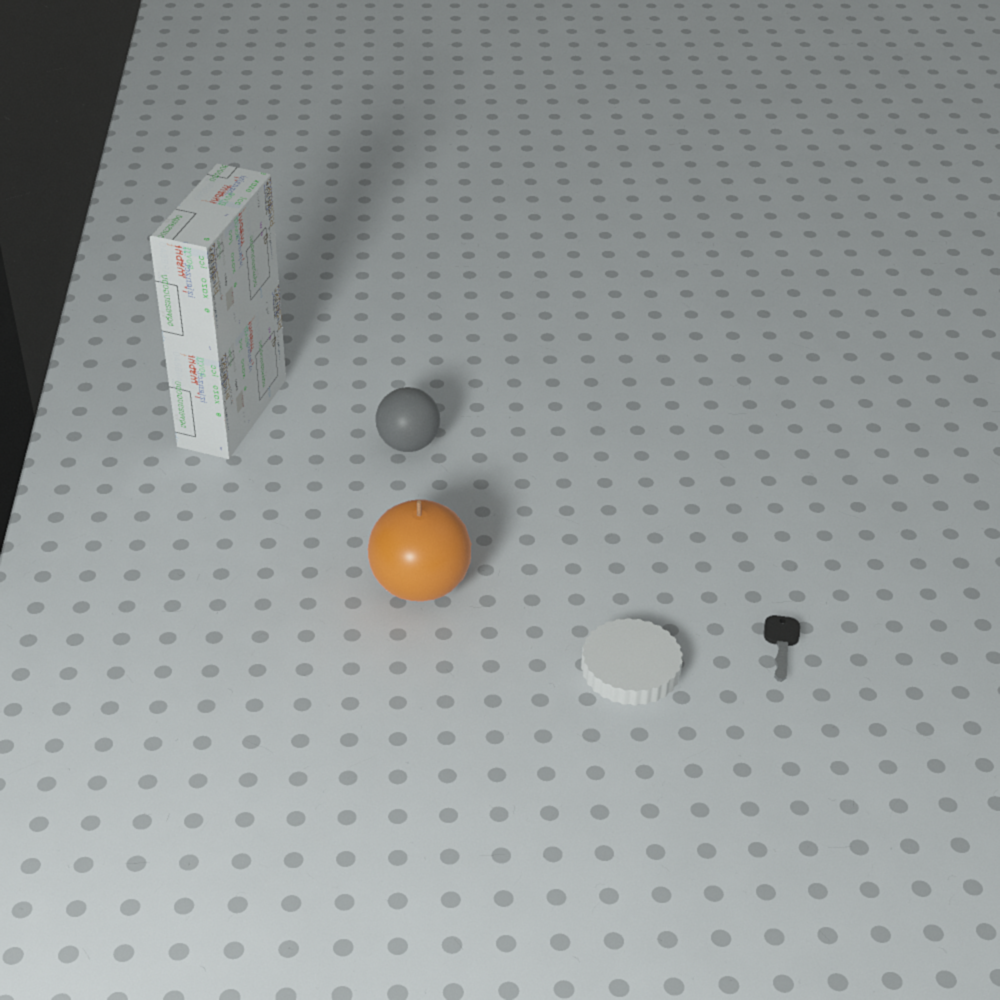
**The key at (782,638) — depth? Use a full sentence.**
From the viewpoint of this photo, the key at (782,638) is 101.8 cm away.

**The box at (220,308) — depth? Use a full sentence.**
From the viewpoint of this photo, the box at (220,308) is 106.6 cm away.

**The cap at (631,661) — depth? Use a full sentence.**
From the viewpoint of this photo, the cap at (631,661) is 99.0 cm away.

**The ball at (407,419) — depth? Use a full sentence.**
From the viewpoint of this photo, the ball at (407,419) is 111.6 cm away.

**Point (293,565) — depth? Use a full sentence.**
From the viewpoint of this photo, point (293,565) is 106.1 cm away.

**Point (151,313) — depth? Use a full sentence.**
From the viewpoint of this photo, point (151,313) is 125.8 cm away.

